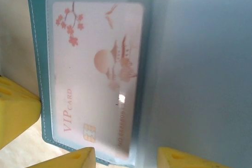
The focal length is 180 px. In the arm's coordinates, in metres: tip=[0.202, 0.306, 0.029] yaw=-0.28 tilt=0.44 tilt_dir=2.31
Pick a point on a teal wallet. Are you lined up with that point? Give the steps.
Teal wallet: pixel (43, 66)
Spot straight below the gripper: (135, 143)
Offset right in the image ≈ -0.064 m
Offset up in the image ≈ 0.043 m
Image right, in the arm's axes = (cos(yaw), sin(yaw)) = (cos(-0.28), sin(-0.28)) = (0.961, -0.276)
Image up, in the arm's axes = (-sin(yaw), cos(yaw)) = (0.276, 0.961)
Move = offset right × image right + offset up × image up = -0.064 × (0.961, -0.276) + 0.043 × (0.276, 0.961) = (-0.050, 0.059) m
Target = tip + move = (0.202, 0.306) + (-0.050, 0.059) = (0.152, 0.365) m
Distance to move = √((-0.050)² + 0.059²) = 0.077 m
Lined up (within 0.02 m)? 0.077 ≥ 0.02, so no
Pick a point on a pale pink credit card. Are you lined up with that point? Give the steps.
Pale pink credit card: pixel (98, 66)
Spot straight below the gripper: (135, 143)
Offset right in the image ≈ -0.021 m
Offset up in the image ≈ 0.044 m
Image right, in the arm's axes = (cos(yaw), sin(yaw)) = (cos(-0.28), sin(-0.28)) = (0.961, -0.276)
Image up, in the arm's axes = (-sin(yaw), cos(yaw)) = (0.276, 0.961)
Move = offset right × image right + offset up × image up = -0.021 × (0.961, -0.276) + 0.044 × (0.276, 0.961) = (-0.008, 0.048) m
Target = tip + move = (0.202, 0.306) + (-0.008, 0.048) = (0.194, 0.354) m
Distance to move = √((-0.008)² + 0.048²) = 0.049 m
Lined up (within 0.02 m)? 0.049 ≥ 0.02, so no
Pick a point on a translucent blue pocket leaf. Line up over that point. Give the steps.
Translucent blue pocket leaf: pixel (208, 80)
Spot straight below the gripper: (135, 143)
Offset right in the image ≈ 0.035 m
Offset up in the image ≈ 0.040 m
Image right, in the arm's axes = (cos(yaw), sin(yaw)) = (cos(-0.28), sin(-0.28)) = (0.961, -0.276)
Image up, in the arm's axes = (-sin(yaw), cos(yaw)) = (0.276, 0.961)
Move = offset right × image right + offset up × image up = 0.035 × (0.961, -0.276) + 0.040 × (0.276, 0.961) = (0.045, 0.029) m
Target = tip + move = (0.202, 0.306) + (0.045, 0.029) = (0.247, 0.335) m
Distance to move = √(0.045² + 0.029²) = 0.054 m
Lined up before the move (within 0.02 m)? 0.054 ≥ 0.02, so no
